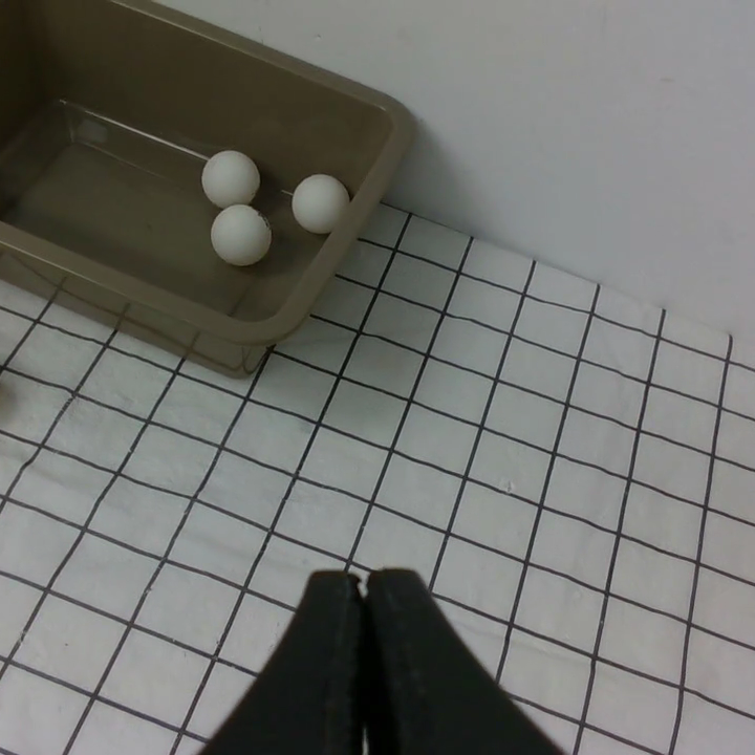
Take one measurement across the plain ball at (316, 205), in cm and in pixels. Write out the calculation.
True size: about 4.0 cm
Endpoints: (303, 228), (333, 177)
Apparent size = sqrt((333 - 303)^2 + (228 - 177)^2) = 59 px
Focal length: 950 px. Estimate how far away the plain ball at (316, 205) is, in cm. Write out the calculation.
Distance = focal length * true size / apparent size = 950 * 4.0 / 59 = 64.4 cm
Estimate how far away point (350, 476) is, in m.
0.574
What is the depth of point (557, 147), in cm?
61.4
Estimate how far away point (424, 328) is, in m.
0.648
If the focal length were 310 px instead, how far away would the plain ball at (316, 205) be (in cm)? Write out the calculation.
Distance = focal length * true size / apparent size = 310 * 4.0 / 59 = 21.0 cm
